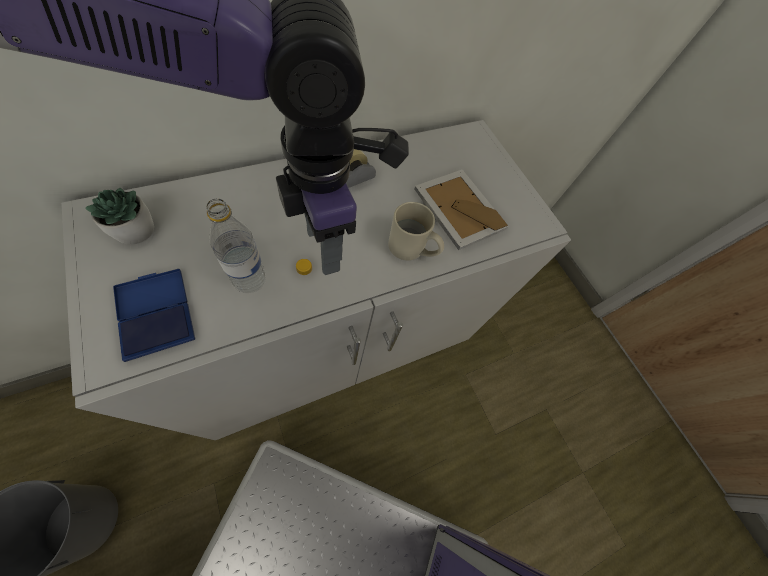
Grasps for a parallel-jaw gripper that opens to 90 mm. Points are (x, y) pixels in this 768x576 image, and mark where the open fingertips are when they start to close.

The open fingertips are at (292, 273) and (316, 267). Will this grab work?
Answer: Yes

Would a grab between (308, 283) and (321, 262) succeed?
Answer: No

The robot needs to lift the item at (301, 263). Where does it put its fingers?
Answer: [[290, 270], [316, 266]]

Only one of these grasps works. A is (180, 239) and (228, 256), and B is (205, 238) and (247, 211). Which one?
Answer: B

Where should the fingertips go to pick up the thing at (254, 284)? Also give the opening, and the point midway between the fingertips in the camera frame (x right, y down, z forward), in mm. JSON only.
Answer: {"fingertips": [[205, 231], [243, 219]], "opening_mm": 54, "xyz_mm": [-228, -90, 504]}

